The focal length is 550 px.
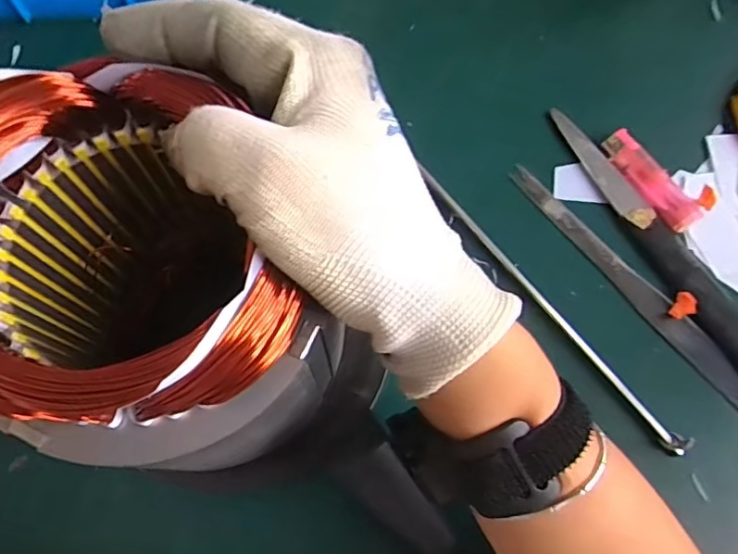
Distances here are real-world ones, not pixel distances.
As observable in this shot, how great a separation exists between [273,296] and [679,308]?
0.903 feet

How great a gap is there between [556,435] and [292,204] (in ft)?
0.401

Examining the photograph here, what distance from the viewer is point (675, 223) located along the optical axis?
1.211 ft

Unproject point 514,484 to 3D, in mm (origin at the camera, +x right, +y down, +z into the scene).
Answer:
(52, 76, 194)

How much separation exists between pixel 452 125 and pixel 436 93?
3.0 centimetres

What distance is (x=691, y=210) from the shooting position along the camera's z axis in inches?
14.53

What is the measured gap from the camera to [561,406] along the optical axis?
0.198 meters

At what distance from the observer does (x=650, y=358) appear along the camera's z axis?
341mm

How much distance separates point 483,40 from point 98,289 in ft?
1.070

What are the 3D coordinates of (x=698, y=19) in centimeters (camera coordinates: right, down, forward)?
(23.2, -17.7, 43.8)

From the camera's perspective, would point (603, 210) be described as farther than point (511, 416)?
Yes

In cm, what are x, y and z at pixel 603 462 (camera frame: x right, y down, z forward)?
(8.7, 7.1, 20.4)

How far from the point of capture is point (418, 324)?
18.0 centimetres

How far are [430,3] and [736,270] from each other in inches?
11.19

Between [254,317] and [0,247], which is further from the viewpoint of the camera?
[0,247]

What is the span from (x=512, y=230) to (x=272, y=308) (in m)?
0.233

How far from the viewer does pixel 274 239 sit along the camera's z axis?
0.164 meters

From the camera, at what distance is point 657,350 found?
0.341 metres

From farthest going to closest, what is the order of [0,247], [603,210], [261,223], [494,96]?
[494,96] > [603,210] > [0,247] > [261,223]

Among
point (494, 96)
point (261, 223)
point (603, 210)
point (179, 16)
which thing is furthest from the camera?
point (494, 96)

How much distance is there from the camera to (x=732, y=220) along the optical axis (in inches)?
14.58

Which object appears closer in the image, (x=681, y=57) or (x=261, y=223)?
(x=261, y=223)

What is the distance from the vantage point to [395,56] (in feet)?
1.420
